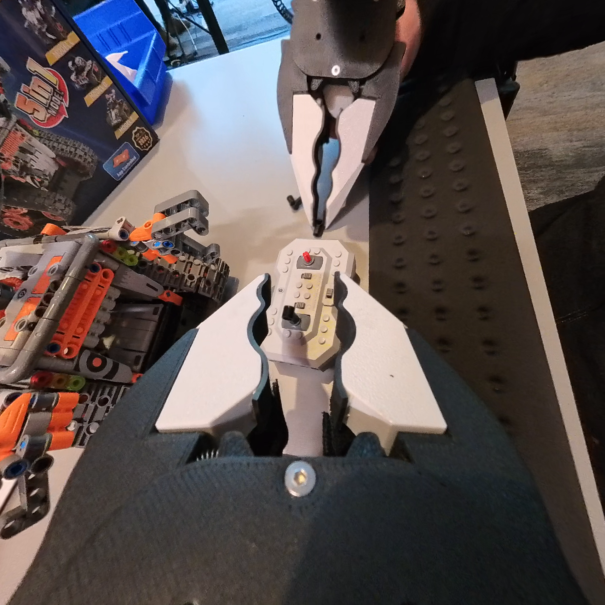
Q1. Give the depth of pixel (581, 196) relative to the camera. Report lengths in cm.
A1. The camera is 25.1 cm from pixel (581, 196).

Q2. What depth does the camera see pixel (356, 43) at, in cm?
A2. It's about 17.2 cm away.

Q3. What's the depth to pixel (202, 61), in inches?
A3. Close to 19.0 in.

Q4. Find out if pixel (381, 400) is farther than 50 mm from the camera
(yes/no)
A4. yes

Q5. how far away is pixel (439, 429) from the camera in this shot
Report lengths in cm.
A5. I'd say 6.2 cm.

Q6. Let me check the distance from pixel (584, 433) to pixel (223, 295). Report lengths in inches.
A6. approx 11.1 in

